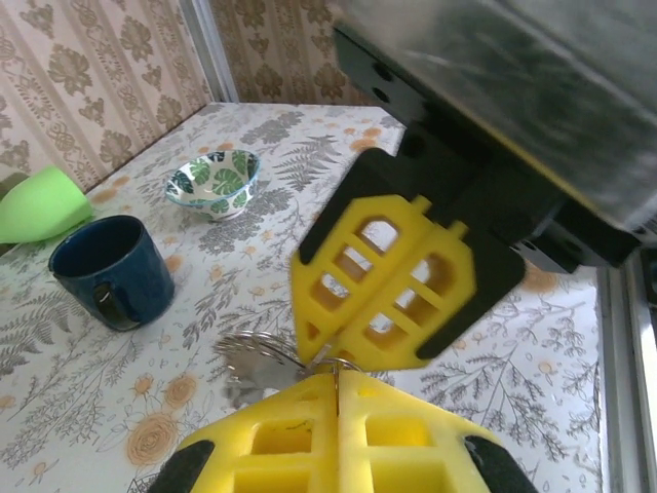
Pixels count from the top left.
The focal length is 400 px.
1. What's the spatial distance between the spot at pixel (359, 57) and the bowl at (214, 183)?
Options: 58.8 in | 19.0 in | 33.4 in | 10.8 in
19.0 in
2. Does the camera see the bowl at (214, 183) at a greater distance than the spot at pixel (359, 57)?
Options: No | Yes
Yes
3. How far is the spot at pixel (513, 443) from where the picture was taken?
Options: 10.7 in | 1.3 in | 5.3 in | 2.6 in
10.7 in
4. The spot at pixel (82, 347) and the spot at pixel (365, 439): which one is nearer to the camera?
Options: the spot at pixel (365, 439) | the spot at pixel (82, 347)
the spot at pixel (365, 439)
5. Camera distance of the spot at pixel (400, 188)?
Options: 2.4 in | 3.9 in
3.9 in
